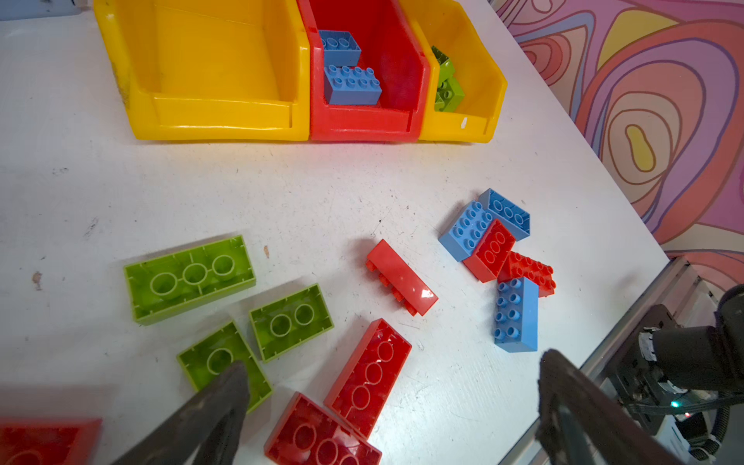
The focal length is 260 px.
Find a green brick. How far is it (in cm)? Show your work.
Location: (184, 279)
Edges: (181, 251), (196, 306)
Span in pixels = sqrt((196 - 181)**2 + (306 - 251)**2) = 57 px
True span ~ 3.4 cm
Distance = focal length * true span / span in pixels = 260 * 3.4 / 57 = 15.5 cm
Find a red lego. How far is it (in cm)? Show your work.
Location: (362, 386)
Edges: (347, 362), (391, 388)
Span in pixels = sqrt((391 - 347)**2 + (388 - 362)**2) = 51 px
True span ~ 3.5 cm
Distance = focal length * true span / span in pixels = 260 * 3.5 / 51 = 17.8 cm
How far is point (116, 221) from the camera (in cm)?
17.5
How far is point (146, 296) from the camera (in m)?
0.15
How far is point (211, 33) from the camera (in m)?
0.27
